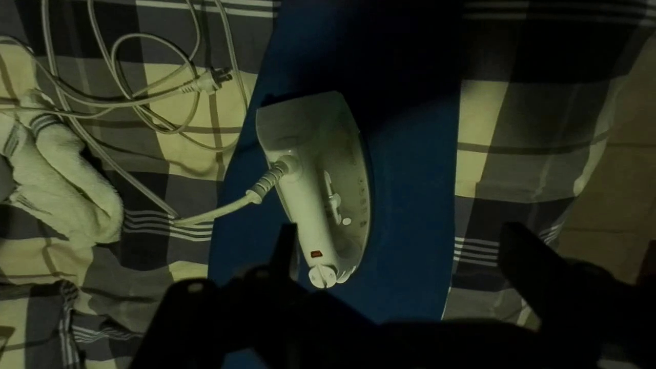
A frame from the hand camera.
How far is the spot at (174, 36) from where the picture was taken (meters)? 0.415
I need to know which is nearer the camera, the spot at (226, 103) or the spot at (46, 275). spot at (226, 103)
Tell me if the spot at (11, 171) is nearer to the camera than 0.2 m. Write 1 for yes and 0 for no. 0
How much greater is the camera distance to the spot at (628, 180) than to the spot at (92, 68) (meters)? 0.686
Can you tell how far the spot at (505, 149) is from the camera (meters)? 0.437
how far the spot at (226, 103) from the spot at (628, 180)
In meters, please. 1.224
